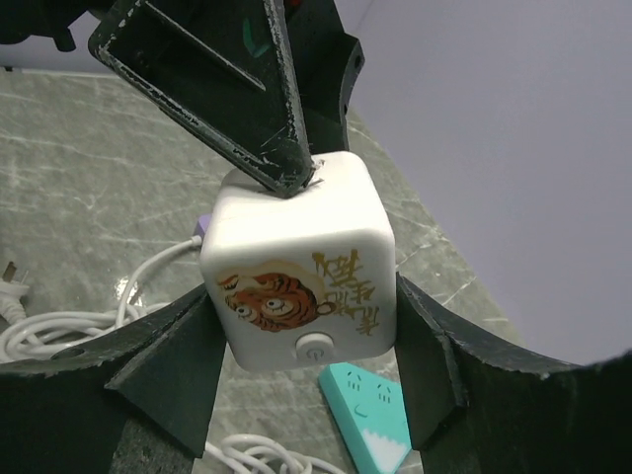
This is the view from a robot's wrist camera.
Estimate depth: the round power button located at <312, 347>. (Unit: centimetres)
12.2 centimetres
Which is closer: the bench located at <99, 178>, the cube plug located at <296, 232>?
the cube plug
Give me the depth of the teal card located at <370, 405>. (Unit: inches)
17.5 inches
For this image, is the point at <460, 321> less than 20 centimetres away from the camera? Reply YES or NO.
YES
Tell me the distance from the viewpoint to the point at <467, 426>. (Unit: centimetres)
6.9 centimetres
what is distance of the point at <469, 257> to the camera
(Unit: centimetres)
74.5 centimetres
